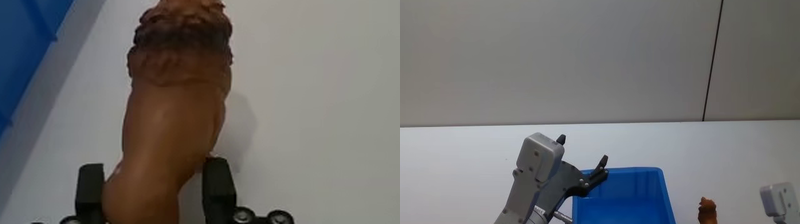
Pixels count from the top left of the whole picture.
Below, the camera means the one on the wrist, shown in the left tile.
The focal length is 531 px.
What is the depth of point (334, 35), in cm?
23.0
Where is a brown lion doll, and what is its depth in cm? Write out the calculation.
Position in the image: (175, 98)
Edge pixels: (124, 122), (217, 138)
Span in pixels = √((217 − 124)² + (138 − 122)²) = 94 px
True span ≈ 3.0 cm
Distance from the camera = focal length × true span ÷ span in pixels = 531 × 3.0 ÷ 94 = 16.9 cm
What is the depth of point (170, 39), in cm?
16.7
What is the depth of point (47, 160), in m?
0.213
